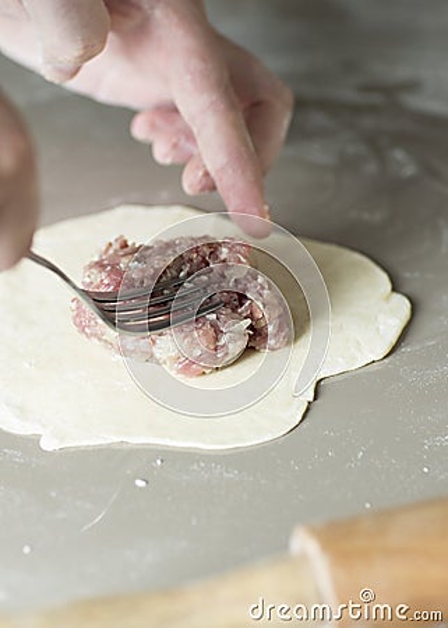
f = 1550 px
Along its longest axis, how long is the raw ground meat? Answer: 8.9 cm
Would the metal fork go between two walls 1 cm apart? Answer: no
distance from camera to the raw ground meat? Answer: 66.4 cm
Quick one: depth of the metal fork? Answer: 66.3 cm
